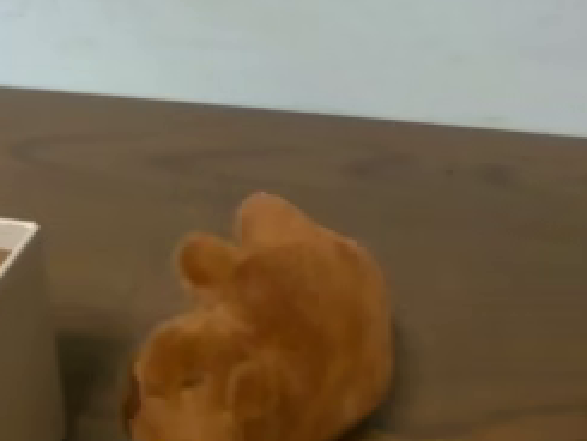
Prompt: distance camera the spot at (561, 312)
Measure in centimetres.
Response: 40.9 cm.

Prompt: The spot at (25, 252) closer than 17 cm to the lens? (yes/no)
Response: No.

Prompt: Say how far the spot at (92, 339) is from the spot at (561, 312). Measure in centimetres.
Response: 24.1 cm.

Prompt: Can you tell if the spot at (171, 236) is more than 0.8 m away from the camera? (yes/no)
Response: No.

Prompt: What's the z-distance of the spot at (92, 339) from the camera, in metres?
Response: 0.376 m.

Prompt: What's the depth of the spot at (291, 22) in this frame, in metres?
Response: 0.579 m.

